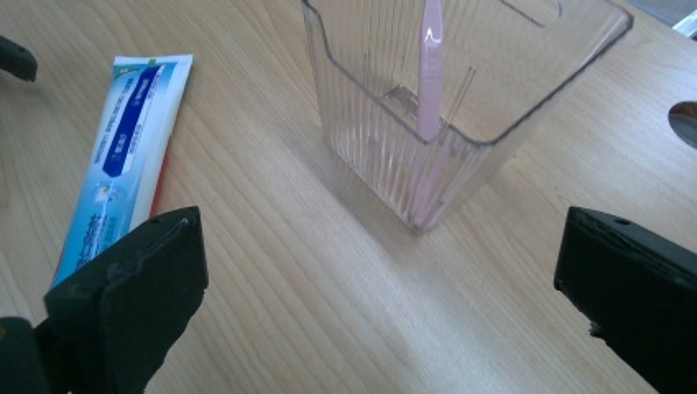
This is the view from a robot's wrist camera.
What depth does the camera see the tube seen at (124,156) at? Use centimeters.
20.9 cm
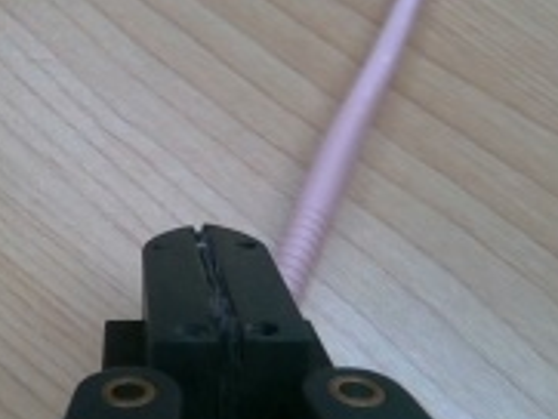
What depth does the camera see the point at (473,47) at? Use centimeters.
16.4 cm
